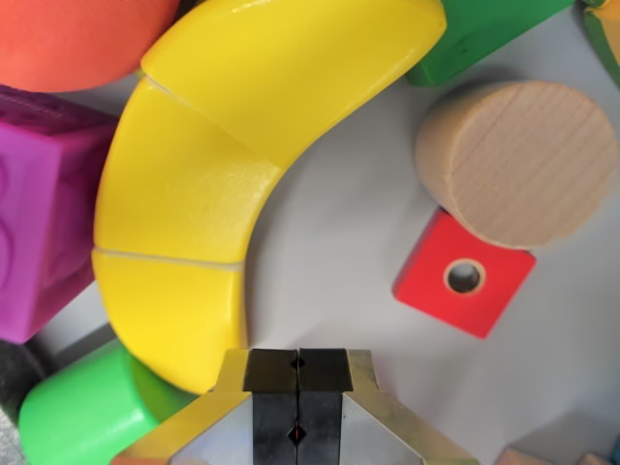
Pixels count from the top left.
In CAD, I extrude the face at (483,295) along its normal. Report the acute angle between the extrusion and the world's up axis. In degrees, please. Approx. 2°
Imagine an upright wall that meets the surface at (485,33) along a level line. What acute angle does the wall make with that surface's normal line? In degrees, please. Approx. 16°
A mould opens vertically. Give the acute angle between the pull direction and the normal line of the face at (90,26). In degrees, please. Approx. 48°
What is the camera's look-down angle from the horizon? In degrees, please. Approx. 74°
